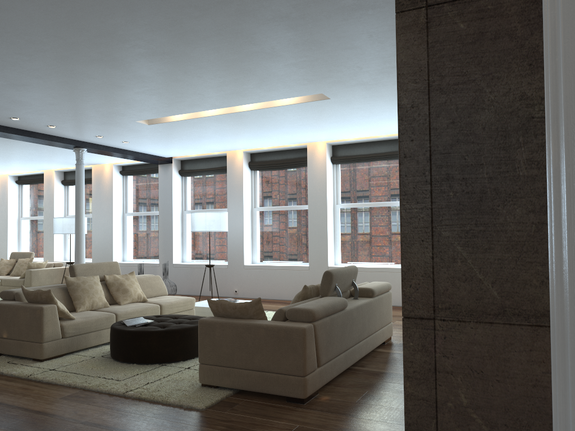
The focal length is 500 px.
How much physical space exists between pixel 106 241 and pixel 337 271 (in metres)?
8.46

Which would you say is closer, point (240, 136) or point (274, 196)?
point (240, 136)

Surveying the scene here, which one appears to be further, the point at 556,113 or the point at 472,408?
the point at 472,408

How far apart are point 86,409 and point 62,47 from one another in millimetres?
3093

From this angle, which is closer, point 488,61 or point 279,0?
point 488,61

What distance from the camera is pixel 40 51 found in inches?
179

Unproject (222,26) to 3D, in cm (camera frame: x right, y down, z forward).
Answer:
(-53, -154, 405)

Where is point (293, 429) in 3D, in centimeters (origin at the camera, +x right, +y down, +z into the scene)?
(4, 142, 331)

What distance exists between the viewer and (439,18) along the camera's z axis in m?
1.59

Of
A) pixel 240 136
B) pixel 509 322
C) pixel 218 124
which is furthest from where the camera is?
pixel 240 136

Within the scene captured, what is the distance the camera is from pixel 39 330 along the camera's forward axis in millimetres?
5108

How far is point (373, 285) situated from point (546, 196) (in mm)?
4260

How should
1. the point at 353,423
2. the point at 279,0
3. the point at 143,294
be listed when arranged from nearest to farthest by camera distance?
the point at 353,423, the point at 279,0, the point at 143,294

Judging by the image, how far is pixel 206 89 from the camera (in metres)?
5.81

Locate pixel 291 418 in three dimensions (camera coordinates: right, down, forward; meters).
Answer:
(0.03, 1.43, 3.49)

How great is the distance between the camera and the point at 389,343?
5837 mm

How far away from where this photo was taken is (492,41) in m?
1.52

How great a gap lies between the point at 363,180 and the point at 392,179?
0.56 meters

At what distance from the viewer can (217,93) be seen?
5980mm

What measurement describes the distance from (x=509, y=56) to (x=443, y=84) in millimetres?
201

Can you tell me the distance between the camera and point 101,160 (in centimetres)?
1110

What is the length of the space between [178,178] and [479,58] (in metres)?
10.1

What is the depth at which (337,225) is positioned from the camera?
959cm
